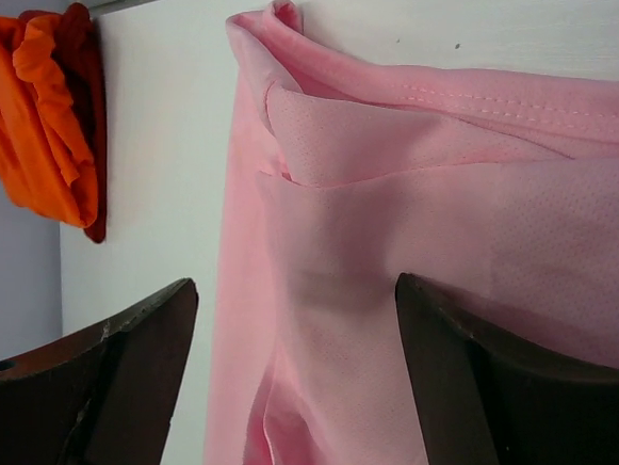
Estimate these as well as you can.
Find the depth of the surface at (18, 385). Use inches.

2

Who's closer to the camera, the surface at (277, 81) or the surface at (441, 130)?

surface at (441, 130)

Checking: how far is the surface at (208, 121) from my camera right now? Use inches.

10

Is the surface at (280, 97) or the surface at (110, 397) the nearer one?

surface at (110, 397)

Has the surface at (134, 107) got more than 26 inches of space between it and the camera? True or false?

false

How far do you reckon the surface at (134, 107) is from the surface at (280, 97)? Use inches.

10

